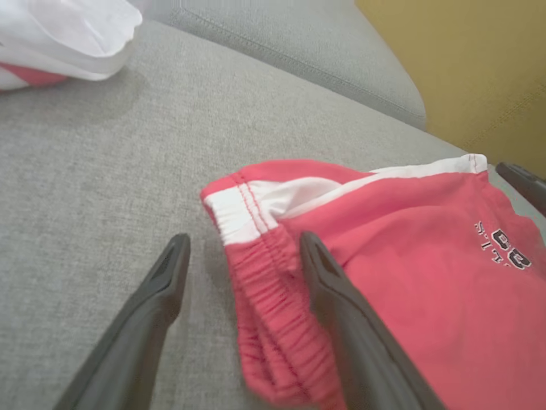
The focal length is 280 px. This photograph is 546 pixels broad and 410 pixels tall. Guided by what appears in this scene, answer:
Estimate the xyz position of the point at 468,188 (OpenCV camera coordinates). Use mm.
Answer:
(169, -14, 257)

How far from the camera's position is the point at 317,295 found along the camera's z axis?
0.084 meters

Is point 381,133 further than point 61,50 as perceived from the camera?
Yes

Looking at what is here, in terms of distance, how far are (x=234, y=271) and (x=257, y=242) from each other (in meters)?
0.014

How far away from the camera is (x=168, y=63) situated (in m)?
0.192

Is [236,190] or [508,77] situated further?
[508,77]

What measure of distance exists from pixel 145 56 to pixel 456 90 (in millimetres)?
647

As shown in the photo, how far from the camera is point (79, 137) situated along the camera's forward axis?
0.121 metres

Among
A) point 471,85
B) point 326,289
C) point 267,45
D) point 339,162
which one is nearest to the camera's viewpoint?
point 326,289

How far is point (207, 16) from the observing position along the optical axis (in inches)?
15.19

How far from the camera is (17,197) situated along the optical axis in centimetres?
9.4

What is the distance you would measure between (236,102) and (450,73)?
0.626m

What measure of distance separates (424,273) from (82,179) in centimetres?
16.5

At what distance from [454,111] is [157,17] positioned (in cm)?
58.8

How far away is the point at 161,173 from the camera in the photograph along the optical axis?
131 mm

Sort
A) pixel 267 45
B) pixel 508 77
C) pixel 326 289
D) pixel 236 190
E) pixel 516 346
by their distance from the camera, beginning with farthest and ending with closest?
1. pixel 508 77
2. pixel 267 45
3. pixel 516 346
4. pixel 236 190
5. pixel 326 289

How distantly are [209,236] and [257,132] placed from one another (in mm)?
90

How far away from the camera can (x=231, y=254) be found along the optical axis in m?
0.101

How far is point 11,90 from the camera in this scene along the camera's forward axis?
0.388 feet

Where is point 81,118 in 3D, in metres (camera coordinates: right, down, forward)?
(-0.094, -0.043, 0.128)

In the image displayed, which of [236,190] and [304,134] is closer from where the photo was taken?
[236,190]

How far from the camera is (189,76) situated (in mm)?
194

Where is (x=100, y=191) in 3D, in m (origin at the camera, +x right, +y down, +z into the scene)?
(-0.073, -0.006, 0.110)
